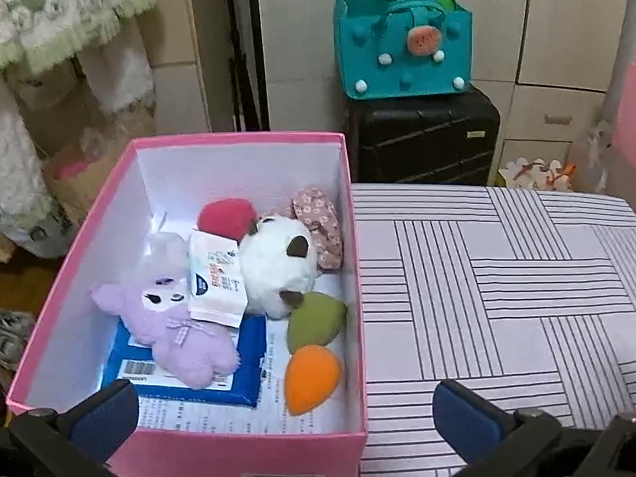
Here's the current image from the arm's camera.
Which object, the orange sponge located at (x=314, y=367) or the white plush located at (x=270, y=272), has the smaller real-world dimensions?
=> the orange sponge
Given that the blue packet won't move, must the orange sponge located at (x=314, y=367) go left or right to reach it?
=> left
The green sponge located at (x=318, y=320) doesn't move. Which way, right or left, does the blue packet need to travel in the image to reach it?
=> right
